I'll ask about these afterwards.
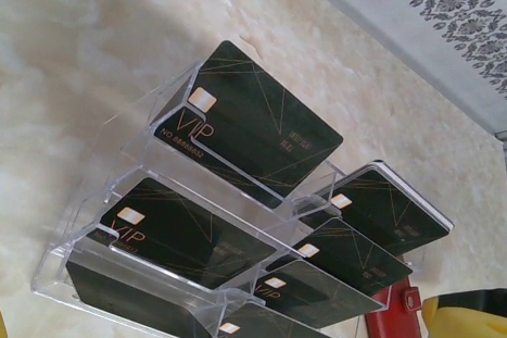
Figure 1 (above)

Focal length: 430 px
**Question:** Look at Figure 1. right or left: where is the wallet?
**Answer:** Right.

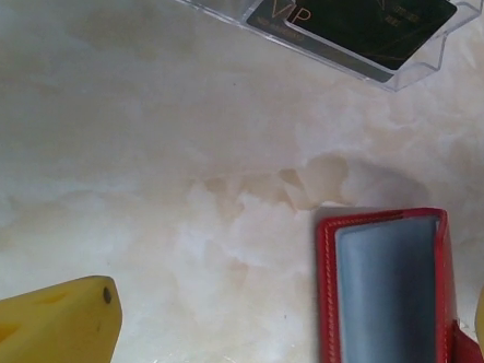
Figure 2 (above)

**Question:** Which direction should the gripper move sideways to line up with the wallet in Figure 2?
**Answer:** Right.

